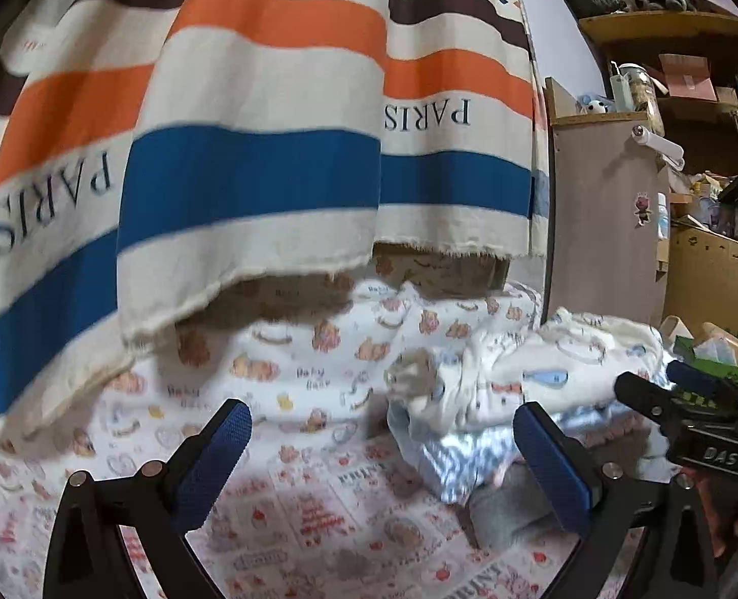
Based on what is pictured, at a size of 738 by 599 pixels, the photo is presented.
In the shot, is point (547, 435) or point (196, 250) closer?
point (547, 435)

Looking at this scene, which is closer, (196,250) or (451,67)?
(196,250)

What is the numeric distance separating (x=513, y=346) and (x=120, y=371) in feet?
1.064

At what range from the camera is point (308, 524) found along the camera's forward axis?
20.7 centimetres

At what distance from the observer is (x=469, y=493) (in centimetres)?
20.3

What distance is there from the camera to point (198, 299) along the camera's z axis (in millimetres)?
162

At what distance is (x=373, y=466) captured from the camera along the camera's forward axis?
11.36 inches

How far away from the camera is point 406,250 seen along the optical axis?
19.21 inches

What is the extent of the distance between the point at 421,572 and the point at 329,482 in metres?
0.131

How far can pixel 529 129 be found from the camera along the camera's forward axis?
0.329 m

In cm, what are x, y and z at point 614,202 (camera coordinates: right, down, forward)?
(39.3, -16.2, 36.9)

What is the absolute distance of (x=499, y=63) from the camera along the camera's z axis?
0.286m

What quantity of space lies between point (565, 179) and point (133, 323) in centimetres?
61.1

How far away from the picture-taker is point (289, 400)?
0.291m

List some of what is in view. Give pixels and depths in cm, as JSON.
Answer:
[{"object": "striped blanket", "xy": [260, 166], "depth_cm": 19.3}, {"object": "printed bedsheet", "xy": [301, 521], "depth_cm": 21.0}, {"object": "white cartoon-print pants", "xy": [548, 373], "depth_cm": 18.5}]

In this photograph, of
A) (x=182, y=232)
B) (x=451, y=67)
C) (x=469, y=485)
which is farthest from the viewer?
(x=451, y=67)

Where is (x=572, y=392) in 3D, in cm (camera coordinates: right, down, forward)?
(14.1, 6.4, 17.5)

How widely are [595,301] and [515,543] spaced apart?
1.350 feet
